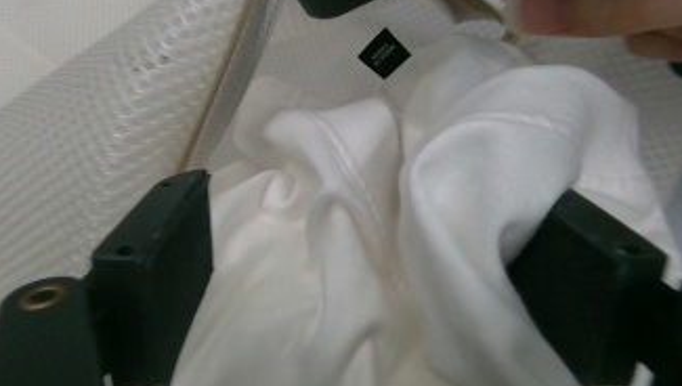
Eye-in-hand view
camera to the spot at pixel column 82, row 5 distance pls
26.7 cm
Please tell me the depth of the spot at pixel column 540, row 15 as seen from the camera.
13.2 cm
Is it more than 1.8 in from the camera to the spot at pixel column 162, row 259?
yes
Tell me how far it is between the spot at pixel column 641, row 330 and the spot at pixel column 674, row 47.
11.1 cm
